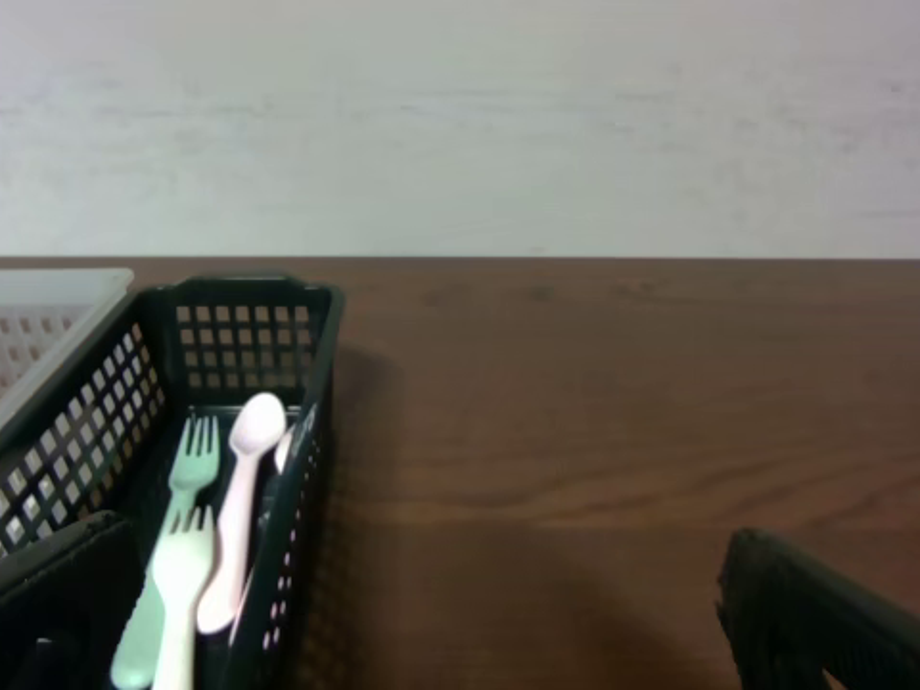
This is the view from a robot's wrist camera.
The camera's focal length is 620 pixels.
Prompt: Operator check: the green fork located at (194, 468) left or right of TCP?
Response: Left.

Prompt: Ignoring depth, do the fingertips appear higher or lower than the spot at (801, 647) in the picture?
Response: Higher.

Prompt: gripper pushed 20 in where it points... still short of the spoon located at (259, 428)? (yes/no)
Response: No.

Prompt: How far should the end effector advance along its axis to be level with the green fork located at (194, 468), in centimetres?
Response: 20.8 cm.

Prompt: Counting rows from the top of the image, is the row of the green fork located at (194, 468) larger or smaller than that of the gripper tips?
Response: Smaller.

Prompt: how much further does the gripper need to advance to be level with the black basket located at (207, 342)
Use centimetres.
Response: 26.6 cm.

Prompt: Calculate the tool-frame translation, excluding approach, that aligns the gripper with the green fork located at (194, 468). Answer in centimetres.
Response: 12.8 cm left; 13.3 cm down.

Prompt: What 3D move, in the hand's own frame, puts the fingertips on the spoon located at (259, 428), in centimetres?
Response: 9.6 cm left; 12.0 cm down; 22.9 cm forward.

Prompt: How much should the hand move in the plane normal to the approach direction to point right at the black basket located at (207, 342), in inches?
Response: 5.2 in left; 3.3 in down.

